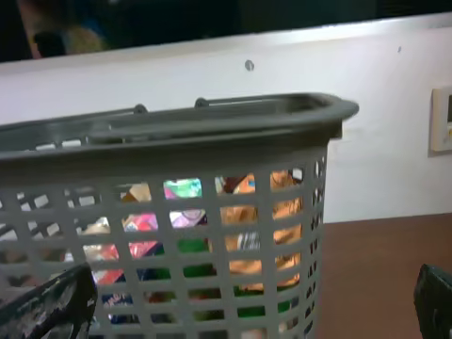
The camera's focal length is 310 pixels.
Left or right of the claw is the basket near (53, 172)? left
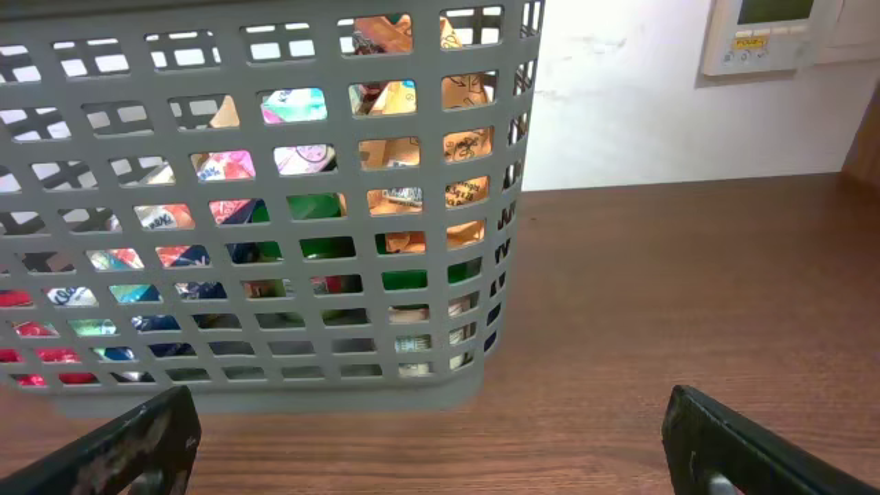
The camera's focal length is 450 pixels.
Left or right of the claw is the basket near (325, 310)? left
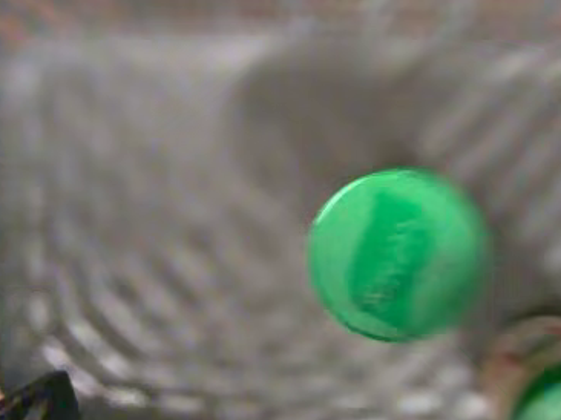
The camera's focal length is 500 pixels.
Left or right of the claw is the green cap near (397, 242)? right
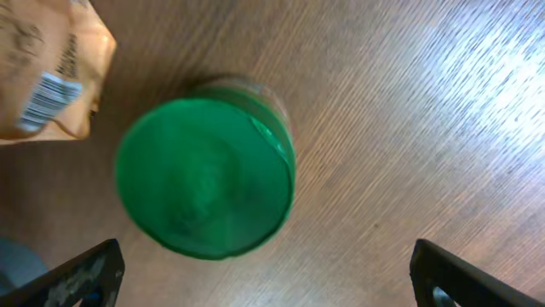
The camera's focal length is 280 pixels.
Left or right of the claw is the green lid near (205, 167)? left
